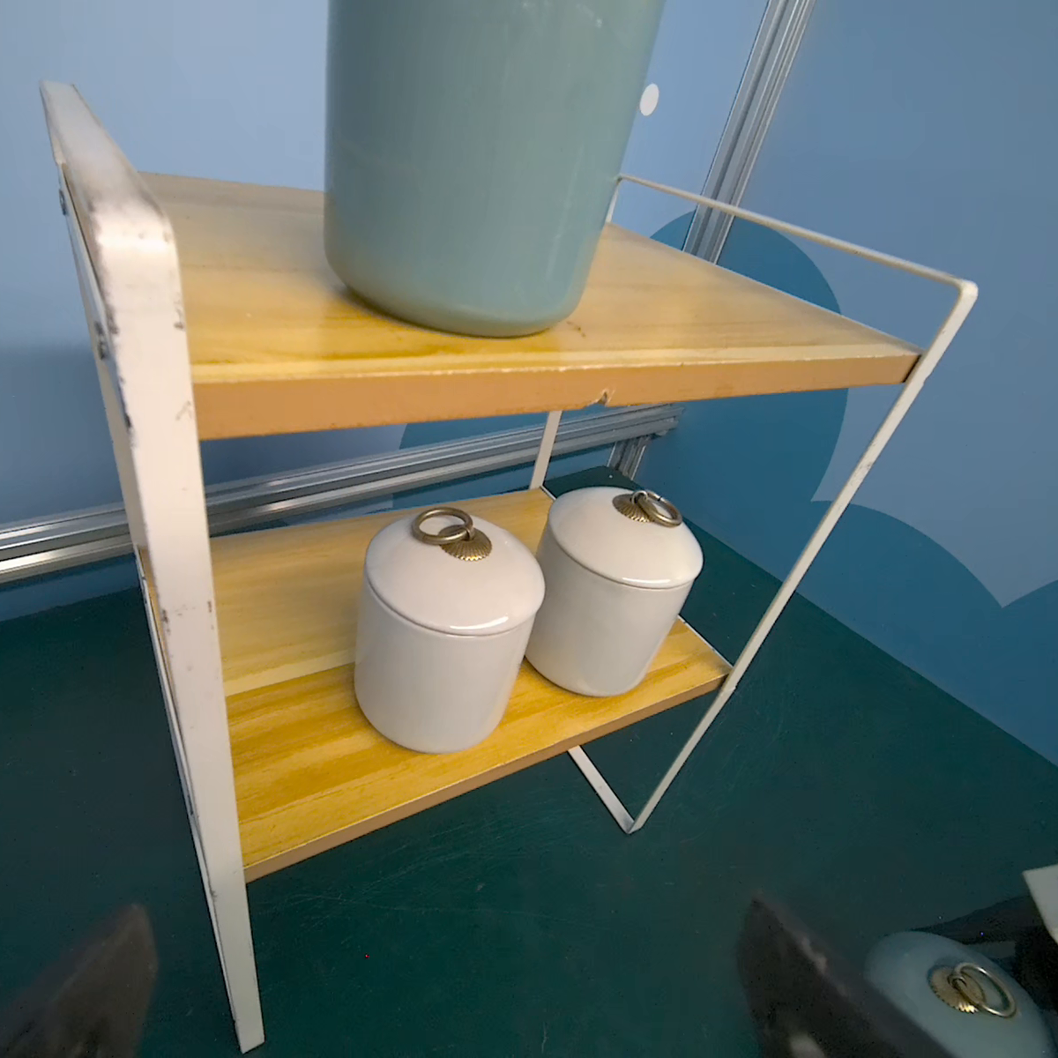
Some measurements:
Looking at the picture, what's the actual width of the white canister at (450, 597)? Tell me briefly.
Around 6.7 centimetres, I'd say.
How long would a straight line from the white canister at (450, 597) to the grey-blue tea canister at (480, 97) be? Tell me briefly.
Somewhere around 14.2 centimetres.
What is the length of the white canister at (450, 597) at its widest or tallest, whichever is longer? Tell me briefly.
It's 9.5 centimetres long.
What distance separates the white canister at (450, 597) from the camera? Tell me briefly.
21.8 centimetres from the camera.
